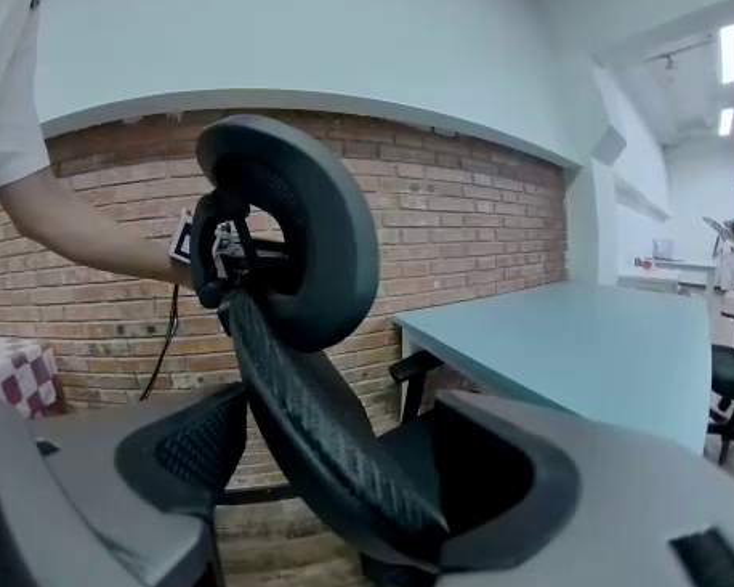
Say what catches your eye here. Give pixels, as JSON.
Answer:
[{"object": "desk", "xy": [585, 337]}, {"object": "headrest", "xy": [298, 228]}]

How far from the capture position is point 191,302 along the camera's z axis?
0.582 m

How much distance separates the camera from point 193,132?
0.495m

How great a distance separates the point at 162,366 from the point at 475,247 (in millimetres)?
1167

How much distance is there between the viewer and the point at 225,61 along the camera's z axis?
0.386m

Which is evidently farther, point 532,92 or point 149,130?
point 532,92

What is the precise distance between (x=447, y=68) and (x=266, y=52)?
605 millimetres

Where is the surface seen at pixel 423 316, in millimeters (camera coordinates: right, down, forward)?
(184, 76, 781)

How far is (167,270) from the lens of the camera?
286 mm

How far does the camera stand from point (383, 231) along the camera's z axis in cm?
77.0

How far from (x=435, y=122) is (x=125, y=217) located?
1023 millimetres

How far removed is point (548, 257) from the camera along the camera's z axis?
43.94 inches

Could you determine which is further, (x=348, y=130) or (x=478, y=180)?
(x=478, y=180)

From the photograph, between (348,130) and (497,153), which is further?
(497,153)

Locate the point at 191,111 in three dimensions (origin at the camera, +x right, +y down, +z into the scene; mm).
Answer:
(-505, -523, 475)

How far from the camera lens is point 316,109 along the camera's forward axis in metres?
0.580

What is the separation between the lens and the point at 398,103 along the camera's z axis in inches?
22.76

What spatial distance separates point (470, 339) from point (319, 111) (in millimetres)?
794
